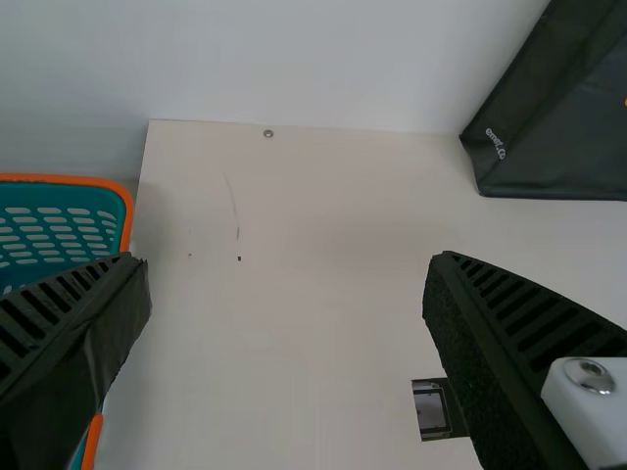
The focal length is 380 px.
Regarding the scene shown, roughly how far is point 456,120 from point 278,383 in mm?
477

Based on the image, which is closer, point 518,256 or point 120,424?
point 120,424

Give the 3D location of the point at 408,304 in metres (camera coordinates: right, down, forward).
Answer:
(0.116, 0.092, 0.468)

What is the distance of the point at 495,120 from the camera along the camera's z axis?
1.797 feet

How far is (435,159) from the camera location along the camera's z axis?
60.0cm

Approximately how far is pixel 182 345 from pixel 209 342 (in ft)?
0.09

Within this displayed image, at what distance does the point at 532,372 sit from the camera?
0.231 feet

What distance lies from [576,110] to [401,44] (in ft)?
0.74

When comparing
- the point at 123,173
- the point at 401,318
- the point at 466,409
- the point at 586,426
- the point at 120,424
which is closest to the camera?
the point at 586,426

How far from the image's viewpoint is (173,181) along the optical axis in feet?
1.64

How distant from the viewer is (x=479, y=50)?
1.659 feet

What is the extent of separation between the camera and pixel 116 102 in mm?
515

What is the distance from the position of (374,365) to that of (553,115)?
0.37 m

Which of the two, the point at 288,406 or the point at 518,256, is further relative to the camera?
the point at 518,256

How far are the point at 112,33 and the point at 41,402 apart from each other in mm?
486

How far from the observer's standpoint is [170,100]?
20.59 inches

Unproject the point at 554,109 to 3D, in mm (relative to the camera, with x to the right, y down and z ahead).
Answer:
(289, -143, 453)

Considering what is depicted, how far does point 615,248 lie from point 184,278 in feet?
2.03

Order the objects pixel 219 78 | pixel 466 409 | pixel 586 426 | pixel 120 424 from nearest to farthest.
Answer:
pixel 586 426
pixel 466 409
pixel 120 424
pixel 219 78

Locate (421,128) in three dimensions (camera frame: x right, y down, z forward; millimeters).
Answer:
(176, -163, 619)

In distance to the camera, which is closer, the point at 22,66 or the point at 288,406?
the point at 288,406

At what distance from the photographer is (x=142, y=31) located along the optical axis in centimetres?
43.9

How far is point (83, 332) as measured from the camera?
0.08 meters
